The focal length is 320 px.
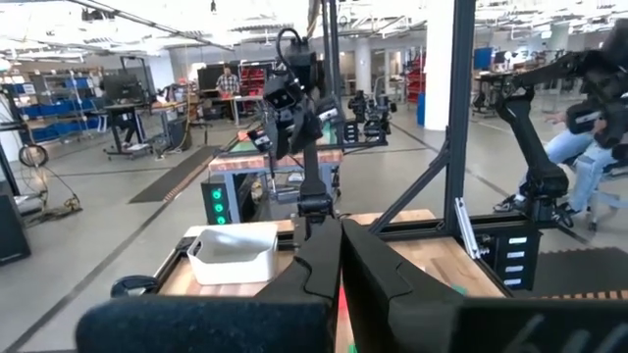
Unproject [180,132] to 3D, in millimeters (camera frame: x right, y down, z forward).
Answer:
(-2291, -782, 5347)

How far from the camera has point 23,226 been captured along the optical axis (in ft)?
8.78

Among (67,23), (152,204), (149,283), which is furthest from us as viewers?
(67,23)

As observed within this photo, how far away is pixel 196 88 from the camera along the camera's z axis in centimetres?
524.2

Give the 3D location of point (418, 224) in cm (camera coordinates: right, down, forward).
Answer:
(28.8, 12.6, 89.1)

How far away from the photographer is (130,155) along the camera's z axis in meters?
5.42

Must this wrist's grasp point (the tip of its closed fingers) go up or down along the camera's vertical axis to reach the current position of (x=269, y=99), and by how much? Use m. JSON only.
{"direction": "up", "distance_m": 0.157}

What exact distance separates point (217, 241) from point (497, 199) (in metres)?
2.87

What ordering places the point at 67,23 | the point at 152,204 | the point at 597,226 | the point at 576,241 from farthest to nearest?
the point at 67,23, the point at 152,204, the point at 597,226, the point at 576,241

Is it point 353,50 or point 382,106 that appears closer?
point 382,106

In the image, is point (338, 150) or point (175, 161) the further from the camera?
point (175, 161)

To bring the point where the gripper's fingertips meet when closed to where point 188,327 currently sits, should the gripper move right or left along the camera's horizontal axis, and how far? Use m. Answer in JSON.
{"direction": "left", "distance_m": 0.024}

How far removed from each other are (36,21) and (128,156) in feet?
7.44

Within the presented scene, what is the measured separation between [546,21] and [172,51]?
5857 millimetres

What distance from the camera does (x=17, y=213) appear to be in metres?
2.62

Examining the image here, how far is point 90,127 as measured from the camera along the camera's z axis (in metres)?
5.50

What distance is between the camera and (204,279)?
72.3 centimetres

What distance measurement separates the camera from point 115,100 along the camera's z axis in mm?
5033

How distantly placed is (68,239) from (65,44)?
3.68 meters

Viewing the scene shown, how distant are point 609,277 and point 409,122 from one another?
4307 mm

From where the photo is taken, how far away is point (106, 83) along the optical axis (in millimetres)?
4918

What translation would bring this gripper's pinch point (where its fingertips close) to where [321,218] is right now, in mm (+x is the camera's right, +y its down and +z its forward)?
(4, 83, 726)

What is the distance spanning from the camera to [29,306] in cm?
202.5

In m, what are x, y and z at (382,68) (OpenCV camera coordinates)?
(1.084, -1.817, 5.190)

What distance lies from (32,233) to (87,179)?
5.637 ft

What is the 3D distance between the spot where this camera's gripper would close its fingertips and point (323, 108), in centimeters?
45.2

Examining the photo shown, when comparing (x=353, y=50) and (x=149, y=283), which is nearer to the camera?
(x=149, y=283)
